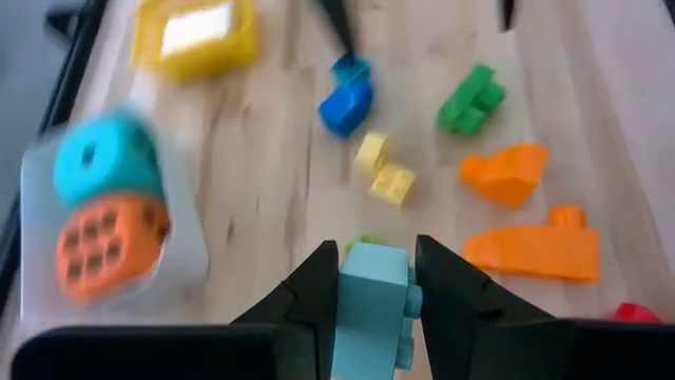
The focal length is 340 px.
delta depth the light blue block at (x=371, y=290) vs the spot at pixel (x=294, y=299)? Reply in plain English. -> The light blue block at (x=371, y=290) is farther from the camera than the spot at pixel (x=294, y=299) by 2.3 cm.
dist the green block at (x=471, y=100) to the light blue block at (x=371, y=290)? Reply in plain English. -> The segment joining the green block at (x=471, y=100) and the light blue block at (x=371, y=290) has a length of 27.5 cm.
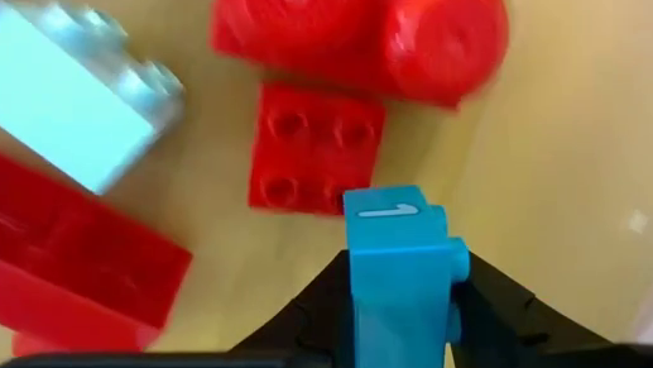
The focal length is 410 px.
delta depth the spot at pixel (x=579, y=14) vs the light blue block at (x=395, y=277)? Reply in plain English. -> The spot at pixel (x=579, y=14) is farther from the camera than the light blue block at (x=395, y=277) by 3.3 cm.
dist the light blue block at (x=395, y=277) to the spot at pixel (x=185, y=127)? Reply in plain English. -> The segment joining the light blue block at (x=395, y=277) and the spot at pixel (x=185, y=127) has a length of 7.0 cm.
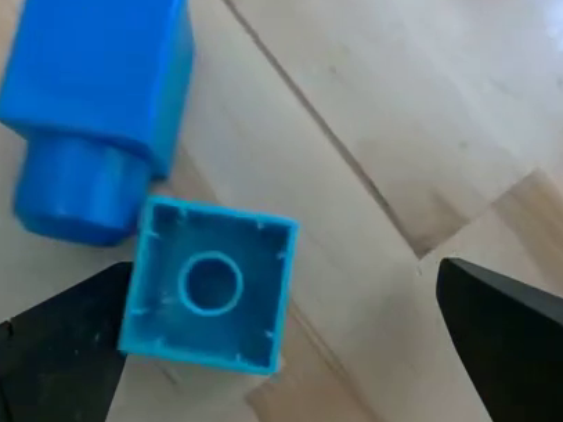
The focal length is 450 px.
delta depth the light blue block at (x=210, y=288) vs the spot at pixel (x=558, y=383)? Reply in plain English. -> The light blue block at (x=210, y=288) is farther from the camera than the spot at pixel (x=558, y=383) by 2.1 cm.
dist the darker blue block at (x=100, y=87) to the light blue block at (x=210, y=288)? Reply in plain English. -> The segment joining the darker blue block at (x=100, y=87) and the light blue block at (x=210, y=288) has a length of 4.7 cm.
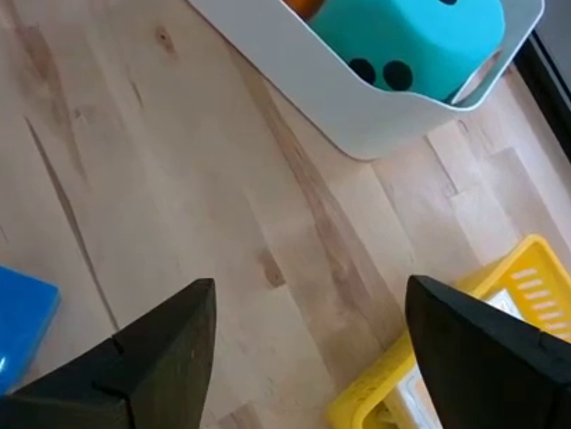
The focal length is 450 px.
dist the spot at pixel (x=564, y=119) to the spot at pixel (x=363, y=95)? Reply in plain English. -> The segment joining the spot at pixel (x=564, y=119) and the spot at pixel (x=363, y=95) has a length of 22.4 cm.
